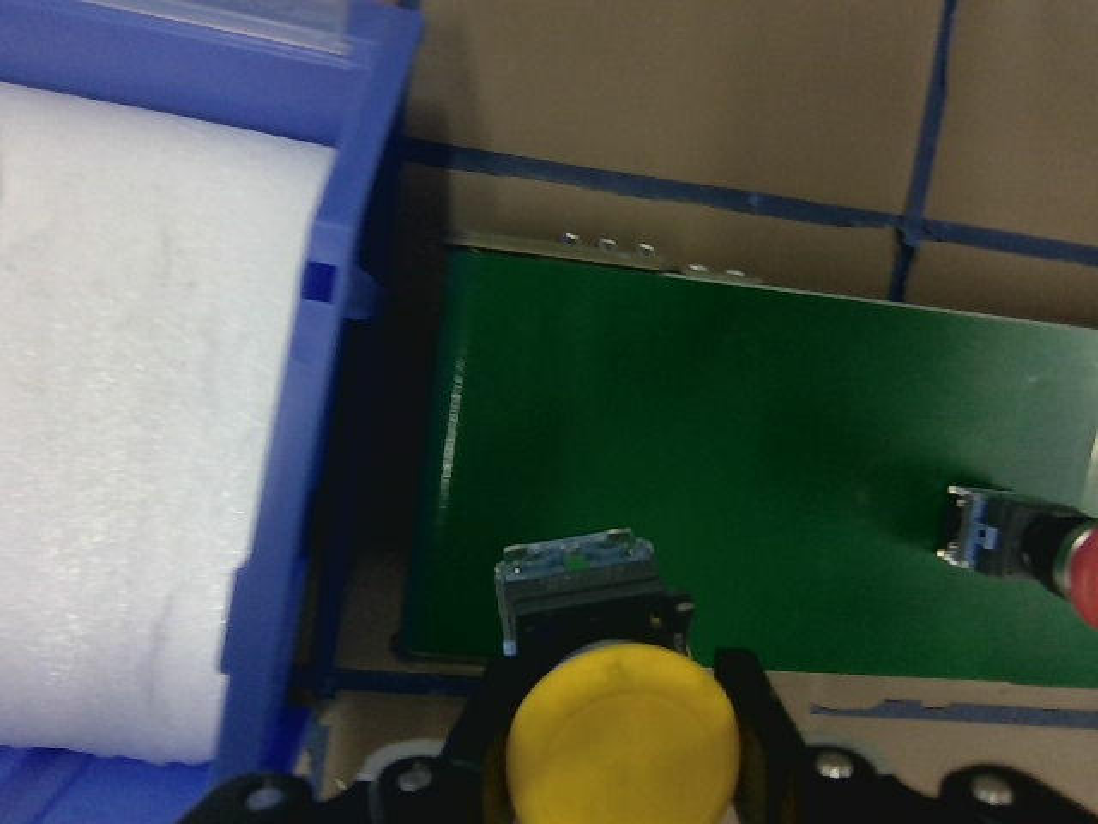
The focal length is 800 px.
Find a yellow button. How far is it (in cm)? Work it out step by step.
Pixel: (623, 737)
Edge pixels: (510, 733), (736, 733)
Size in pixels = 736 − 510 = 226 px
Physical size ≈ 3.6 cm
Distance = focal length × physical size / size in pixels = 800 × 3.6 / 226 = 12.7 cm
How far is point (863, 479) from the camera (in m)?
0.306
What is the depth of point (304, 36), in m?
0.271
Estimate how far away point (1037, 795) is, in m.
0.102
